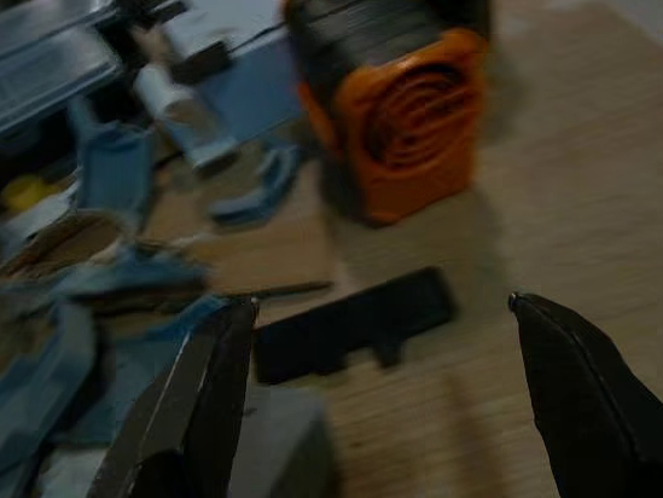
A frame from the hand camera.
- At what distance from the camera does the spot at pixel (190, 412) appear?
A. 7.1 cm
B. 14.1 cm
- A
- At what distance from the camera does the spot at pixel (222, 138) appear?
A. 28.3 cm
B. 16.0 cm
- A
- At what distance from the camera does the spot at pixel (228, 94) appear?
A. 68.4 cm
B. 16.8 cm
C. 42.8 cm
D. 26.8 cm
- D
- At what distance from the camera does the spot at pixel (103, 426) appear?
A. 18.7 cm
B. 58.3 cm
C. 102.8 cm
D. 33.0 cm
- A
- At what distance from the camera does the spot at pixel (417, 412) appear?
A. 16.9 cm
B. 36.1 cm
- A
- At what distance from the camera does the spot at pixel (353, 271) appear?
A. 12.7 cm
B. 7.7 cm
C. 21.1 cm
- C
